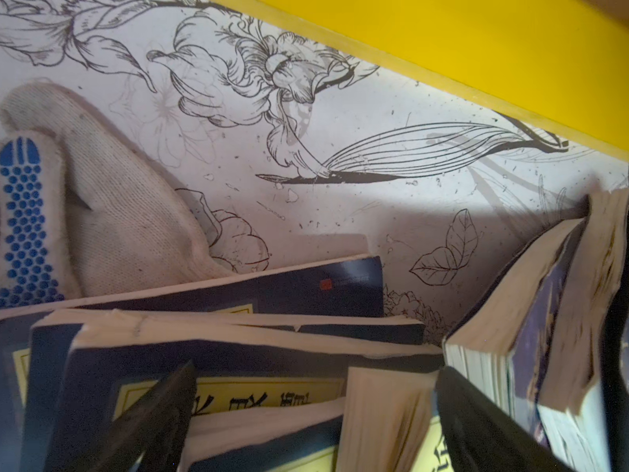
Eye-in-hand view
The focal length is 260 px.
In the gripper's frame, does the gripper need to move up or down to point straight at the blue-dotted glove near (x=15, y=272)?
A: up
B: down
A

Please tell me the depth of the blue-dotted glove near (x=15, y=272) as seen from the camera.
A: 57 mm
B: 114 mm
B

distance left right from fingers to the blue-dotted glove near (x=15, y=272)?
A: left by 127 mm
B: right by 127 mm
A

